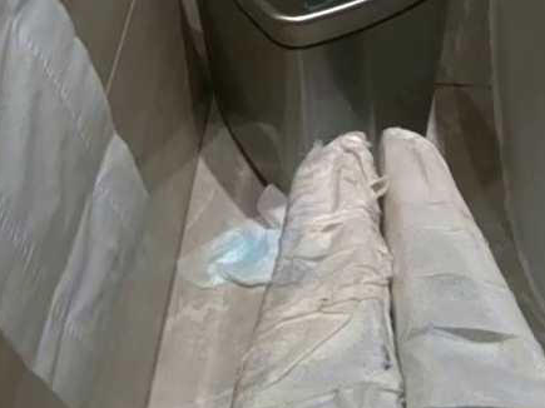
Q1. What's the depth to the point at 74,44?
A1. Close to 279 mm.

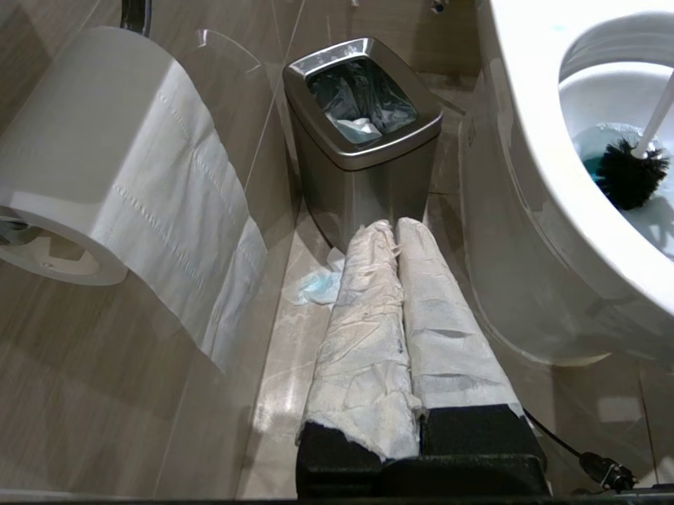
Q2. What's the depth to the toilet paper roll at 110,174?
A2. Close to 188 mm.

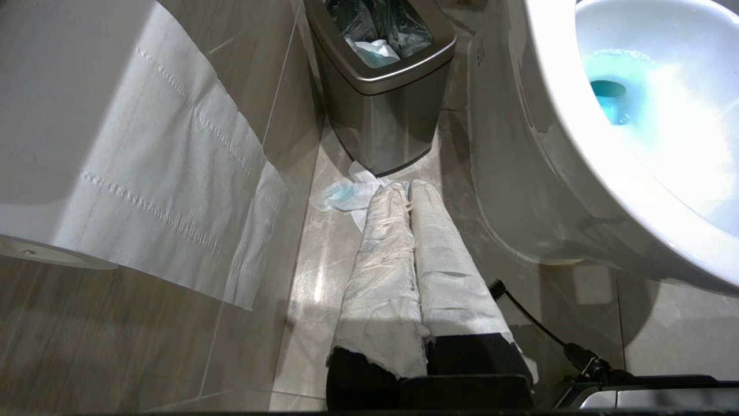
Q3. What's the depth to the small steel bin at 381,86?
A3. Close to 530 mm.

